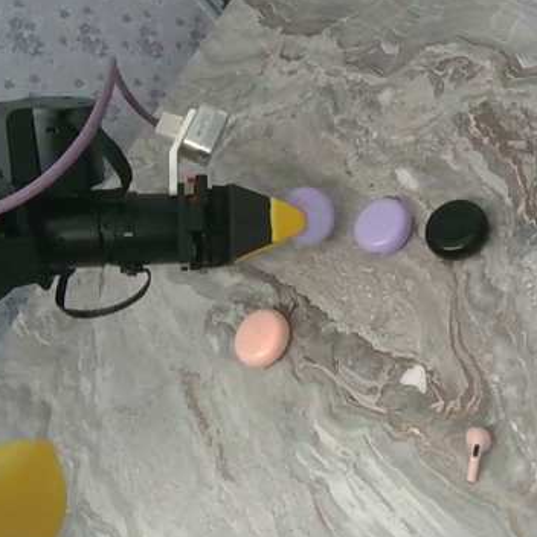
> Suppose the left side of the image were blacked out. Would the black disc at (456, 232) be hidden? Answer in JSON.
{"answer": "no"}
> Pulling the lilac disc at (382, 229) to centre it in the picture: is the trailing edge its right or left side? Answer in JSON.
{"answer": "right"}
